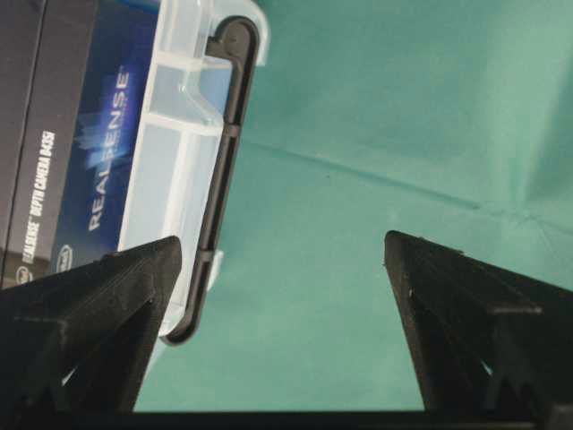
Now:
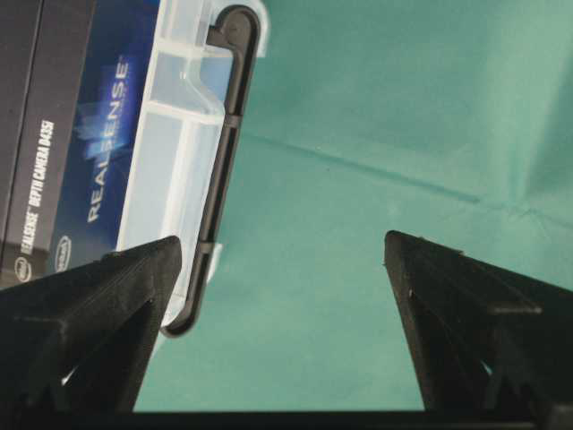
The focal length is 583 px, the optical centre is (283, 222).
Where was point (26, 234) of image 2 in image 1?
[27, 243]
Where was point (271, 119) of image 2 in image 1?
[271, 127]
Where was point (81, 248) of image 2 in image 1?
[81, 256]
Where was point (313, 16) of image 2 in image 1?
[313, 24]
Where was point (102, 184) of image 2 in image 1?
[103, 193]
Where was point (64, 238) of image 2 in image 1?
[65, 247]
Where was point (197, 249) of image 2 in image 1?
[197, 257]
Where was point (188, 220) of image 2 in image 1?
[188, 228]
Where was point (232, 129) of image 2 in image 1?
[231, 138]
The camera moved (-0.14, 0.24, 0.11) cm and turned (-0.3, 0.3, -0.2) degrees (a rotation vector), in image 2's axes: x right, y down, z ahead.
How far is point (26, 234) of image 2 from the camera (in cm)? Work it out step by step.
In image 1: (27, 243)
Lens distortion: small
Corrected for the turn = (27, 243) rotated by (0.3, -0.3, 0.2) degrees = (23, 239)
Disparity in y = 239 - 234 = 5 px, too small to triangulate
Depth: about 25.9 cm
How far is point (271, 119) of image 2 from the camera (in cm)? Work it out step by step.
In image 1: (271, 127)
Lens distortion: small
Corrected for the turn = (271, 127) rotated by (0.3, -0.3, 0.2) degrees = (268, 124)
Disparity in y = 124 - 119 = 5 px, too small to triangulate
Depth: about 35.7 cm
